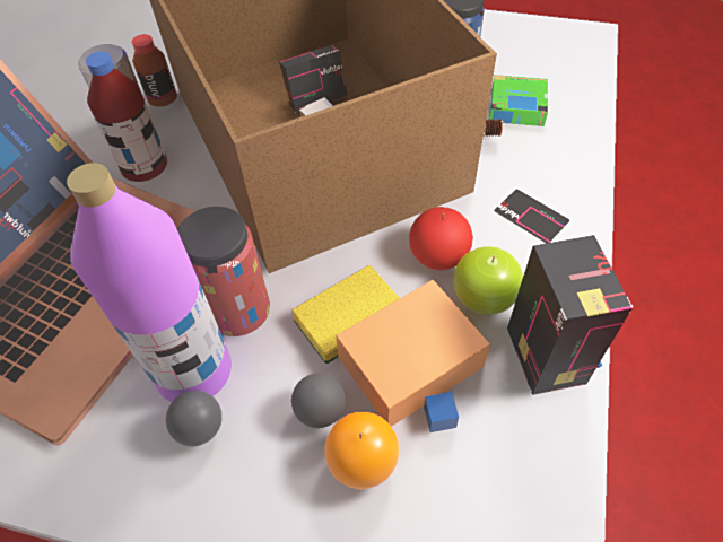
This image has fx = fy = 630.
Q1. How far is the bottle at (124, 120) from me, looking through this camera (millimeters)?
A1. 806 millimetres

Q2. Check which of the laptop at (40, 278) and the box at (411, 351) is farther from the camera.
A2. the laptop

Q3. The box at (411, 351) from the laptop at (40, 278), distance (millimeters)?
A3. 474 millimetres

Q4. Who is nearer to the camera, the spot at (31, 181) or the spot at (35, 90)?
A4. the spot at (31, 181)

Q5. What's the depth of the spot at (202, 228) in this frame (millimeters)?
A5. 639 millimetres

